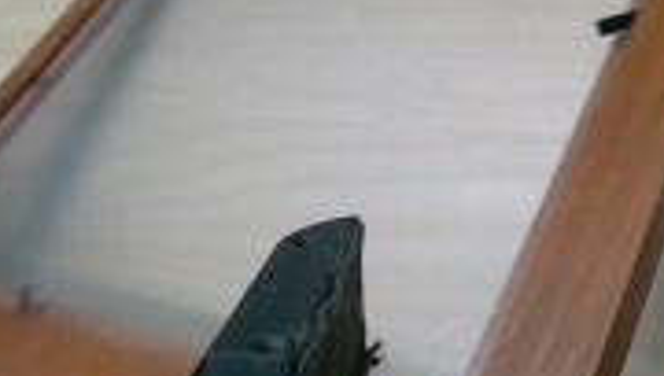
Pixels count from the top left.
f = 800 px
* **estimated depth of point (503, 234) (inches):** 7.2
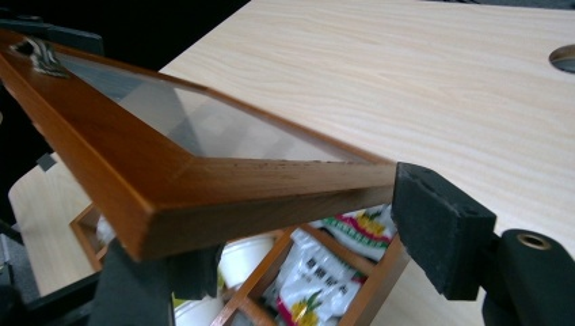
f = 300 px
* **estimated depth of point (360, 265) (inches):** 7.0
